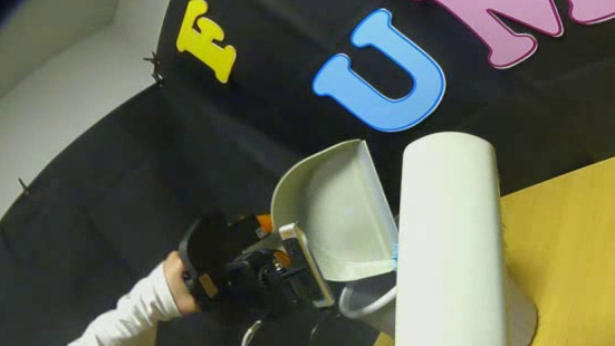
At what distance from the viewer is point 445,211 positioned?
0.105 meters

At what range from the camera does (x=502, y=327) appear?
0.080 metres

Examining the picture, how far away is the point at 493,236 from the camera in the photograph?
3.85 inches

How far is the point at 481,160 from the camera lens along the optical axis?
0.377ft

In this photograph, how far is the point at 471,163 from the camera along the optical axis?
0.373 feet

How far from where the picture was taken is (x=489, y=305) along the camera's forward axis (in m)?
0.084

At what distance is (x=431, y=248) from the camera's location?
0.327ft
